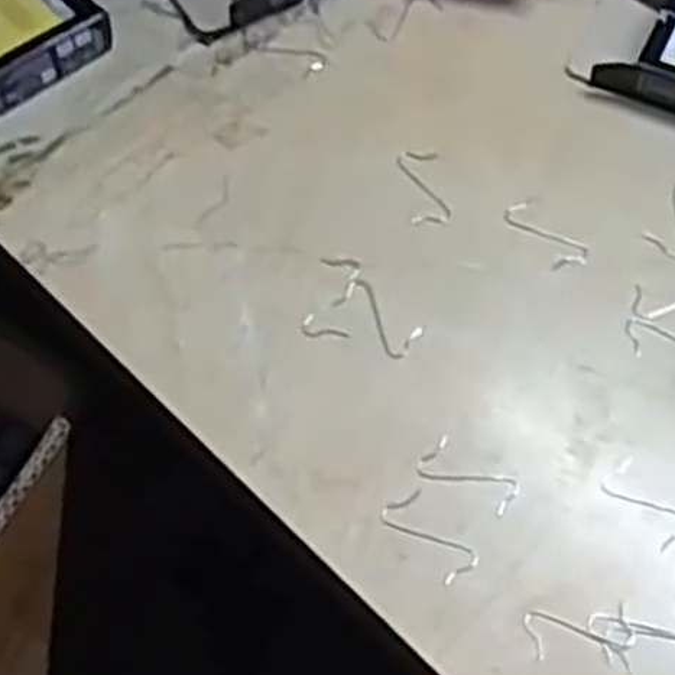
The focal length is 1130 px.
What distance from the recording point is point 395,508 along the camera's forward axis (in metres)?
0.380

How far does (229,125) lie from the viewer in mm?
473

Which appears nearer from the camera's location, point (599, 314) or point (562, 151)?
point (599, 314)

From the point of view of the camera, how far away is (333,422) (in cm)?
40.0

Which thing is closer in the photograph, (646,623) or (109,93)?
(646,623)

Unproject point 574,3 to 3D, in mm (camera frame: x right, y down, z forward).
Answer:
(104, -144, 502)

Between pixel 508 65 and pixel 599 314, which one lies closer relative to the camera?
pixel 599 314

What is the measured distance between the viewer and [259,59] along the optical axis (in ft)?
1.606

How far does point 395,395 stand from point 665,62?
178mm

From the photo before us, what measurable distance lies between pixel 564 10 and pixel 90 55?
200 mm

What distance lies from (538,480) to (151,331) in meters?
0.151

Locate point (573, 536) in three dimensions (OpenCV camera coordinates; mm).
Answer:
(80, 67, 372)

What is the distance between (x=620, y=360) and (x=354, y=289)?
0.102 meters

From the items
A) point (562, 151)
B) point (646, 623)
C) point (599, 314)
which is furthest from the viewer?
point (562, 151)

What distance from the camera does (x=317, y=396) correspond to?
0.406m

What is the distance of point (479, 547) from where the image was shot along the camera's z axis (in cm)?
37.2

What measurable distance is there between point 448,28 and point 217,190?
0.416 feet

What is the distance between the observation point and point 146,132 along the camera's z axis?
18.62 inches

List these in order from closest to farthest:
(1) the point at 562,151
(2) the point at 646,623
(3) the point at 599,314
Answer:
1. (2) the point at 646,623
2. (3) the point at 599,314
3. (1) the point at 562,151

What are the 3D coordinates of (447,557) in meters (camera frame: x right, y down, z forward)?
(0.037, 0.073, 0.371)

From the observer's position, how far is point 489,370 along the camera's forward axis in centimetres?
40.7

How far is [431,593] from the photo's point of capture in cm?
36.3
